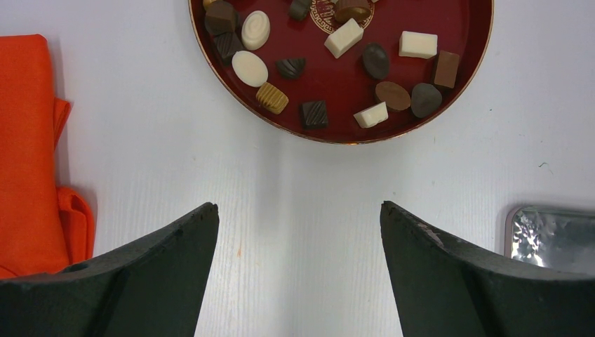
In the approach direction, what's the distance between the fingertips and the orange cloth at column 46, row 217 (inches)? About 2.3 in
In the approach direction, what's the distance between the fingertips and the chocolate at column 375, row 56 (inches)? About 7.6 in
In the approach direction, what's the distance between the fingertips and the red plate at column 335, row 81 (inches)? About 7.3 in
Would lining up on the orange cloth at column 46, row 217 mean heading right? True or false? False
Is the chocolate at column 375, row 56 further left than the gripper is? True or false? False
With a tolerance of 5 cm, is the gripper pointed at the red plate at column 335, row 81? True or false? False
